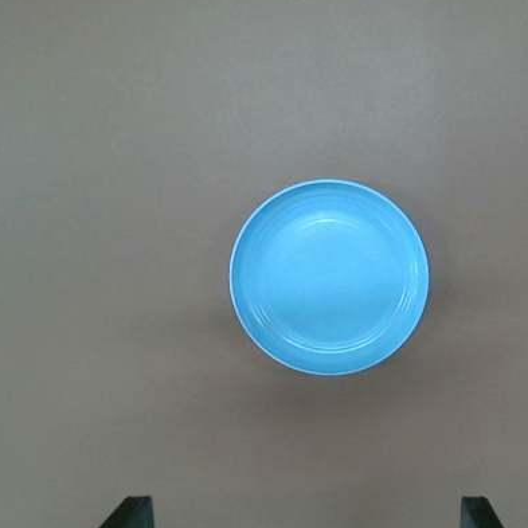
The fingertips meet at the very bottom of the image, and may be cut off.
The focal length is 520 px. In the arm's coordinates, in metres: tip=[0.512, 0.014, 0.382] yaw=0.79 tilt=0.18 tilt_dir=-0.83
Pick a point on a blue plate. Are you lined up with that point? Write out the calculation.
Blue plate: pixel (329, 274)
Going straight down, the gripper lands at: (333, 272)
Error right in the image ≈ -0.004 m
Error up in the image ≈ -0.002 m
Image right, in the arm's axes = (cos(yaw), sin(yaw)) = (cos(0.79), sin(0.79)) = (0.704, 0.710)
Image up, in the arm's axes = (-sin(yaw), cos(yaw)) = (-0.710, 0.704)
Move = error right × image right + error up × image up = -0.004 × (0.704, 0.710) + (-0.002) × (-0.710, 0.704) = (-0.001, -0.004) m
New position = tip + move = (0.512, 0.014) + (-0.001, -0.004) = (0.511, 0.010) m
Length of the move = √((-0.001)² + (-0.004)²) = 0.004 m
Lined up (within 0.02 m)? 0.004 < 0.02, so yes
